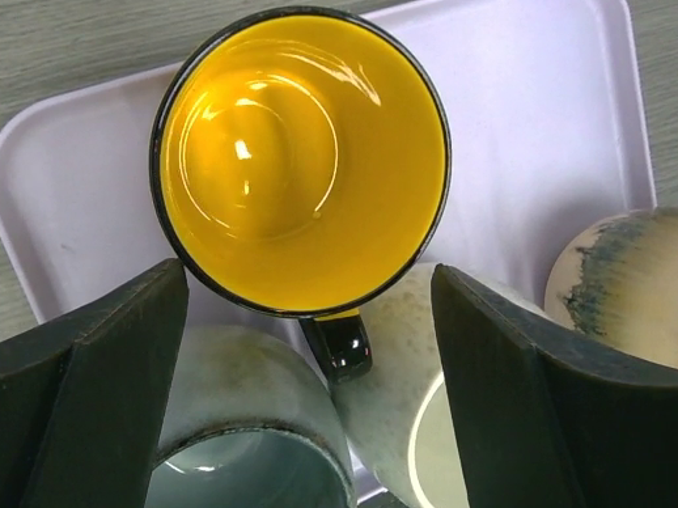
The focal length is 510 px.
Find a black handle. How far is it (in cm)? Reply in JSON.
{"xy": [337, 339], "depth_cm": 17.2}
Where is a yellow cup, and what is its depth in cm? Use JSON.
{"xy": [299, 149], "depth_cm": 20.9}
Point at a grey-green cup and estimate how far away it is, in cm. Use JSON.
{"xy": [253, 444], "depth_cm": 22.0}
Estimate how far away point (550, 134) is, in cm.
26.8
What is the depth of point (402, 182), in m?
0.18
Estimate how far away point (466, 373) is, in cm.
11.6
